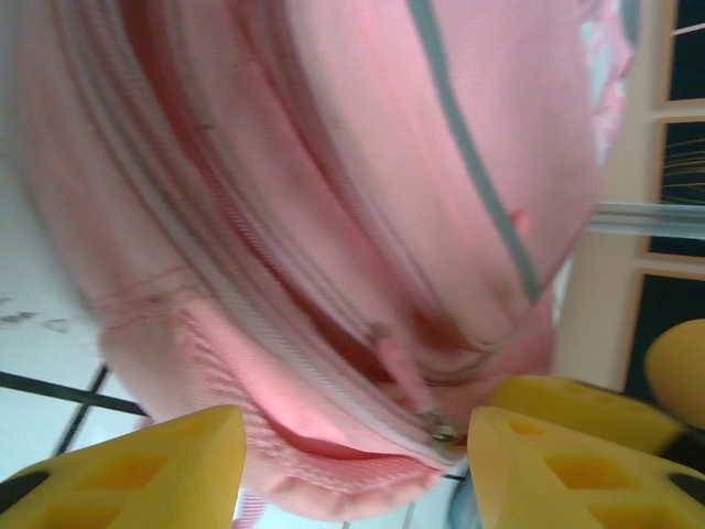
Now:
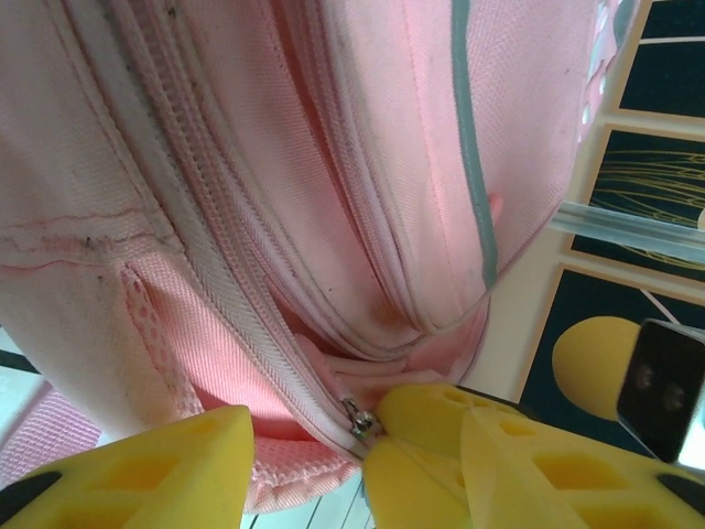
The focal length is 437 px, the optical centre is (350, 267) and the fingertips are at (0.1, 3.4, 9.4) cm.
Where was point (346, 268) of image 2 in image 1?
[386, 300]
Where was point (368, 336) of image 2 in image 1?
[423, 361]
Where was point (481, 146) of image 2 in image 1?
[489, 175]
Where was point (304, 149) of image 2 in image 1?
[327, 205]
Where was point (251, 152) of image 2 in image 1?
[284, 215]
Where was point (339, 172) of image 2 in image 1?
[356, 218]
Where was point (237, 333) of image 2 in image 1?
[278, 359]
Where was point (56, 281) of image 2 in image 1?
[138, 332]
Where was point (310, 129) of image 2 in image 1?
[328, 189]
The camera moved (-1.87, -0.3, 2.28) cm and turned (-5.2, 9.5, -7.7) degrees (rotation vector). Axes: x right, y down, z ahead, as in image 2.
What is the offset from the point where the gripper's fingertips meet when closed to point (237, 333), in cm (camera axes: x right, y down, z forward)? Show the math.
Same point in image 1: (278, 359)
Lens distortion: small
With the camera's turn undone = (278, 359) rotated by (5.2, -9.5, 7.7) degrees = (193, 306)
Parallax in x = 193 - 237 = -44 px
Pixels from centre = 193 - 350 = -157 px
Depth = (focal length * move right - pixels from centre * move ahead) / parallax = (437 * (-1.87) - (-157) * 2.28) / (-44) = (-817.19 - (-357.96)) / (-44) = -459.23 / (-44) = 10.4 cm
Right of the camera = (x - centre x) * depth / focal length = (237 - 350) * 10.4 / 437 = -2.7 cm
Down from the camera = (y - centre y) * depth / focal length = (333 - 267) * 10.4 / 437 = 1.6 cm
Offset = (right, down, depth) - fingertips = (-2.7, 1.6, 10.4) - (0.1, 3.4, 9.4) = (-2.8, -1.8, 1.0) cm
Between the fingers? no
